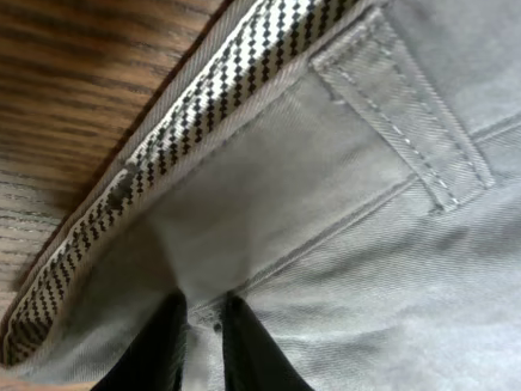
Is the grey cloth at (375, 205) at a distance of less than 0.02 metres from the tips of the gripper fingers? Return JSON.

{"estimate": false}

